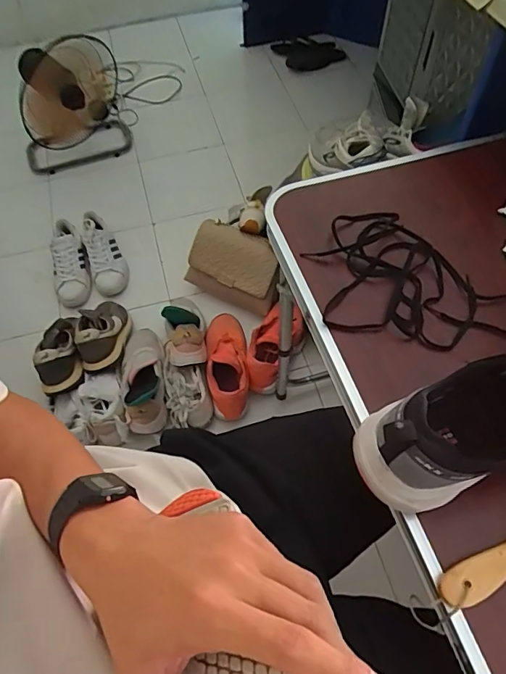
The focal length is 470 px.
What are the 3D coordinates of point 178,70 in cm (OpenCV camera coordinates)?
(-27.6, -99.1, 174.6)

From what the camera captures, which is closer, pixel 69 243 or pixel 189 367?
pixel 189 367

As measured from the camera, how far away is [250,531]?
26.7cm

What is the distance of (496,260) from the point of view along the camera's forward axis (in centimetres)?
57.2

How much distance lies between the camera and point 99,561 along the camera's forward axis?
262 millimetres

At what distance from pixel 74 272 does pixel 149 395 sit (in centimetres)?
50.4

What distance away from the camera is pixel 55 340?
105.3 cm

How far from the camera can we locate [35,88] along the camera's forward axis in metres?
1.40

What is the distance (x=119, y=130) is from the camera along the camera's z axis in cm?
154.8

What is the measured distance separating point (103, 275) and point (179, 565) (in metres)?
1.11

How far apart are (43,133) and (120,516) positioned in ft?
4.88

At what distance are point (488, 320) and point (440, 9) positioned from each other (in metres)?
0.65

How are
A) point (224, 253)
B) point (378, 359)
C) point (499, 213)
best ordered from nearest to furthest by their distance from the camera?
point (378, 359)
point (499, 213)
point (224, 253)

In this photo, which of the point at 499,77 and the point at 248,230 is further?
the point at 248,230

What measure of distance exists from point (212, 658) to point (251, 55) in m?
1.87

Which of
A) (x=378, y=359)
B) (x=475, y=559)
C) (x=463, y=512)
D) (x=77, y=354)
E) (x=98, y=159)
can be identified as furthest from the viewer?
(x=98, y=159)

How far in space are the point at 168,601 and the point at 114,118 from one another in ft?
5.42

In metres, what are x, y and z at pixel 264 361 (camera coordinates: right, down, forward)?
(0.025, 0.054, 1.049)

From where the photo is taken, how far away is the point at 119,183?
1.44 m

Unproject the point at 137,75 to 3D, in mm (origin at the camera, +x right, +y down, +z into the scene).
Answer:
(-411, -930, 1669)

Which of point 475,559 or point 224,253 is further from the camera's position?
point 224,253

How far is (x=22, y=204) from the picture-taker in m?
1.42

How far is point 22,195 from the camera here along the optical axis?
144.3 centimetres
